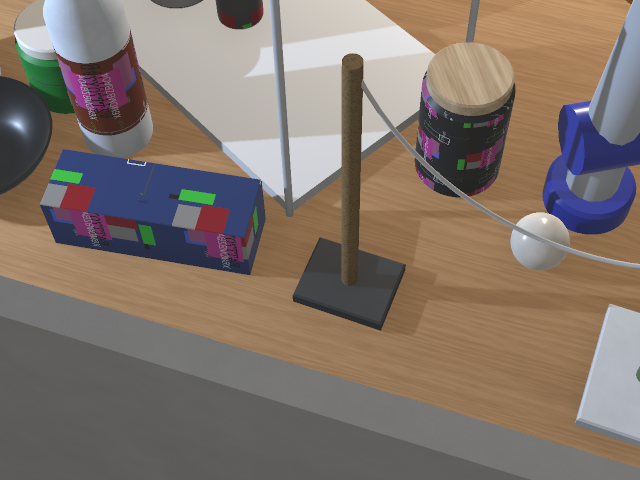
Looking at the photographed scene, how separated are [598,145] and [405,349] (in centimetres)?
26.0

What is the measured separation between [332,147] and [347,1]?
0.21m

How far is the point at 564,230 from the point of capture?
1015 millimetres

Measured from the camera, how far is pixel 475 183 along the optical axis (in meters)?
1.07

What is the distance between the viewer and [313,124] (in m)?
1.13

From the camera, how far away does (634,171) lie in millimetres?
1111

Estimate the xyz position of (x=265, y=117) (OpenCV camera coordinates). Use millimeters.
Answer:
(-59, -132, 1138)

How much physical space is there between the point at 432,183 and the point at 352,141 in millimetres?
269

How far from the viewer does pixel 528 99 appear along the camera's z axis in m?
1.17

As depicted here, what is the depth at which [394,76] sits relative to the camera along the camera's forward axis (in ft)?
3.83

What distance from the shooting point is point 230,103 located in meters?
1.15

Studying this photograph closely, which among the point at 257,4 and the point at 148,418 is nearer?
the point at 148,418

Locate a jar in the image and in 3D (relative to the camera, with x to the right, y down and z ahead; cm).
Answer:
[464, 117], at (13.5, -11.5, 98.8)

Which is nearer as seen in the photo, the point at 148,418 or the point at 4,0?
the point at 148,418

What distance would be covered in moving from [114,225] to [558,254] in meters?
0.43

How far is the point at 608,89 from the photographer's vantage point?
0.91 metres

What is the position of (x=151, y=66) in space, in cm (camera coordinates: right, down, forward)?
(-18.8, -19.4, 118.1)

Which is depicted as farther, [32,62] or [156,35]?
[156,35]
